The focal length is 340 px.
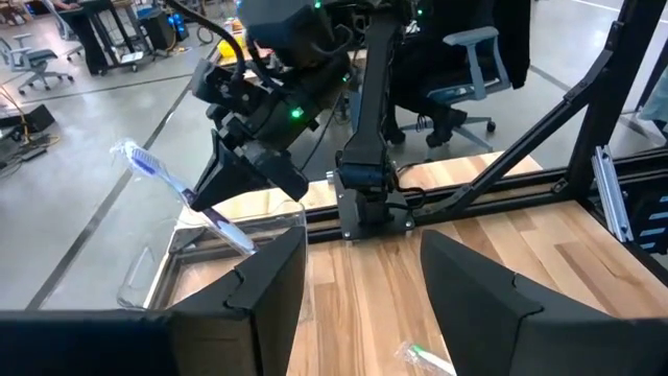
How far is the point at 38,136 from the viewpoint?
3.477m

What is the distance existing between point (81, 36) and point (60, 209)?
3243 mm

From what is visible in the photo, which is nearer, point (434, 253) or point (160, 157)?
point (434, 253)

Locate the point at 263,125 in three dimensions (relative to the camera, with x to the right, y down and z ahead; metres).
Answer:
(-0.067, -0.060, 0.310)

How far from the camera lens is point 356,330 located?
46.6cm

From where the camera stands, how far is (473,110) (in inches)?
101.80

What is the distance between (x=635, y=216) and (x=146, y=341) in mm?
819

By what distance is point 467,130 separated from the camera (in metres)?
2.367

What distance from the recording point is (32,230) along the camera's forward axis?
2248 mm

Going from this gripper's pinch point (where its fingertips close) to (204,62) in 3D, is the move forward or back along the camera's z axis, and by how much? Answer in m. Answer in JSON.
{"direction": "forward", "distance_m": 0.178}

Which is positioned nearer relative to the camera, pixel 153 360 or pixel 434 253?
pixel 153 360

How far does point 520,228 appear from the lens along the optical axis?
568mm

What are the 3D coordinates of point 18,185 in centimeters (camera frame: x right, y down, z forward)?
(-263.0, -4.5, 276.8)

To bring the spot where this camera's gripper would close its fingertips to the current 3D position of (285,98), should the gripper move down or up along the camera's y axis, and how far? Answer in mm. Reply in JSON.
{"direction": "up", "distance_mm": 104}

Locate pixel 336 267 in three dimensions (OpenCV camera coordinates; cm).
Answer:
(0.1, 12.7, 55.8)

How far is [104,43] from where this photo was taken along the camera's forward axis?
4.545 m

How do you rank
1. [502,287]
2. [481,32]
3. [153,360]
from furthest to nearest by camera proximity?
[481,32] → [502,287] → [153,360]

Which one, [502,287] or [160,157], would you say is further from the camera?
[160,157]

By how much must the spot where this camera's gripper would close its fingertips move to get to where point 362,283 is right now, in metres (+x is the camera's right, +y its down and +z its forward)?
(0.031, 0.125, 0.417)

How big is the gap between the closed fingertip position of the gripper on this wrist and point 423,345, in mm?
389

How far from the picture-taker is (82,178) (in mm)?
2709

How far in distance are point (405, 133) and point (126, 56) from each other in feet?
14.522

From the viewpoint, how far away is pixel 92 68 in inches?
188.72

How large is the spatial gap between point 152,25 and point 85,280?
170.86 inches

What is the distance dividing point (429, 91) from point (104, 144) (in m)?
2.950

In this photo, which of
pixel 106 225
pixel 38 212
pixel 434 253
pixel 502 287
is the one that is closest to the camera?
pixel 502 287

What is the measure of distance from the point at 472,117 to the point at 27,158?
396.9cm
